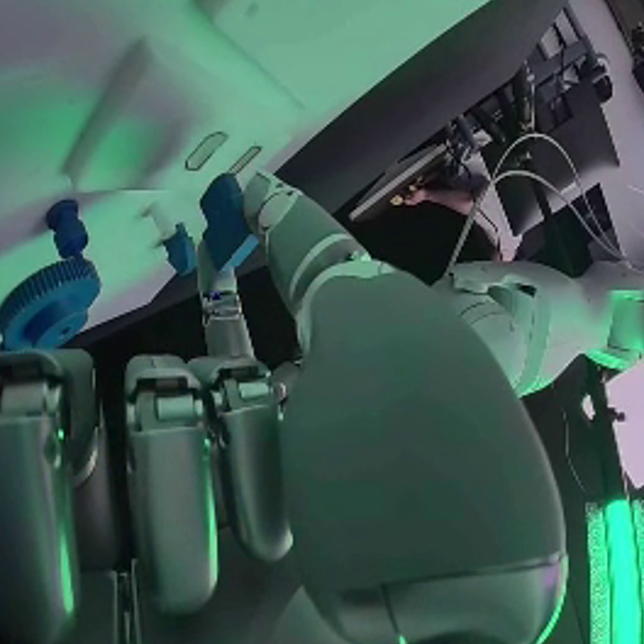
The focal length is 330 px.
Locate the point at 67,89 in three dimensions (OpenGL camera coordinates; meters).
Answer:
(-0.070, 0.052, -0.065)

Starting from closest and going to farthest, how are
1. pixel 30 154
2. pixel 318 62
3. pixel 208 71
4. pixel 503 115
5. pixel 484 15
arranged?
pixel 30 154
pixel 208 71
pixel 318 62
pixel 484 15
pixel 503 115

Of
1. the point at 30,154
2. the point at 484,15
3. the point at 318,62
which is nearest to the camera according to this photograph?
the point at 30,154

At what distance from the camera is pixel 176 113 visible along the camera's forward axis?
101 mm

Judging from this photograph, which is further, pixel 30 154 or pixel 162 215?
pixel 162 215

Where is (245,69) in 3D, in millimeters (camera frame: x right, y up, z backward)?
(-28, 78, -110)

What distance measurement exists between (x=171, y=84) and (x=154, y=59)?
0.039 ft

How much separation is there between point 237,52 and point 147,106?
0.04 metres

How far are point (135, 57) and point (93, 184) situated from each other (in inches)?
1.70

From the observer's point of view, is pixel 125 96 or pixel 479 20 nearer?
pixel 125 96

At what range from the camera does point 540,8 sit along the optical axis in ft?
0.78

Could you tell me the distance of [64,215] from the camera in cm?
10.0

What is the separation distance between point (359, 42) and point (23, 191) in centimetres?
15.1

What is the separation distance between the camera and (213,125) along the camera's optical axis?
0.405 ft

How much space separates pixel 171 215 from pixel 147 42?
120mm

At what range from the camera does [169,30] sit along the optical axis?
0.246ft

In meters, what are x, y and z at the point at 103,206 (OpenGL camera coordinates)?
(-0.098, 0.042, -0.124)

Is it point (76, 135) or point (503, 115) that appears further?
point (503, 115)

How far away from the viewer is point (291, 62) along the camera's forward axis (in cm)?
11.9

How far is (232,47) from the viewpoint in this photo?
0.10m

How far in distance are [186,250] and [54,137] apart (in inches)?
5.07

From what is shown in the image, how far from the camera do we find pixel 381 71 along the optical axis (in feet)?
0.61

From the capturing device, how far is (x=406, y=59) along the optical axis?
0.20 meters
